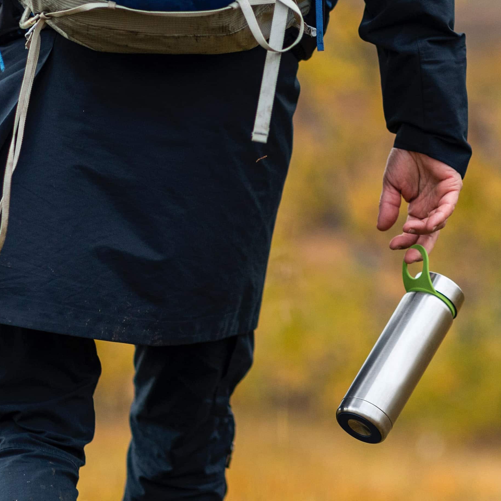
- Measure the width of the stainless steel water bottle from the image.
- 0.07 m
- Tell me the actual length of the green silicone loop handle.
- 0.11 m
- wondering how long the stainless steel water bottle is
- 0.23 m
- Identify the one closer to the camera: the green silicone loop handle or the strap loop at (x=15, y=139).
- The strap loop
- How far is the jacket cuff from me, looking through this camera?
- 1.53 m
